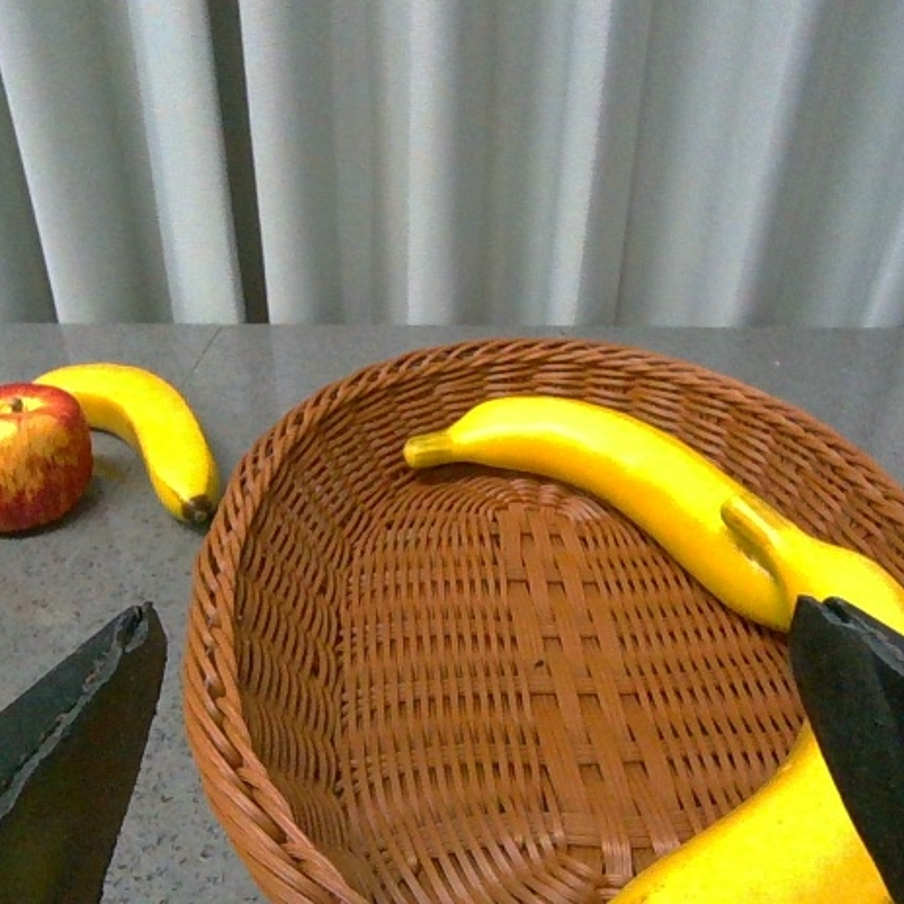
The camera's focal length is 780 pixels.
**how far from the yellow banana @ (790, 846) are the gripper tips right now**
13.7 centimetres.

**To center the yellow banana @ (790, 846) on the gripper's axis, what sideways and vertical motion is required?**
Right: 8.5 centimetres / down: 10.1 centimetres.

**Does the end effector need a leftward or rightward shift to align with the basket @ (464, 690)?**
Right.

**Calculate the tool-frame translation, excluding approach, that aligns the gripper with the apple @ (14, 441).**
Left: 18.2 centimetres / down: 10.7 centimetres.

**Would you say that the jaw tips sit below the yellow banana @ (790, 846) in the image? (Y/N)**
N.

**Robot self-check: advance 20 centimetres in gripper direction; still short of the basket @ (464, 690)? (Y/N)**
N.

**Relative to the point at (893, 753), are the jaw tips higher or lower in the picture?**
Higher.

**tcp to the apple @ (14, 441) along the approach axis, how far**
23.3 centimetres.

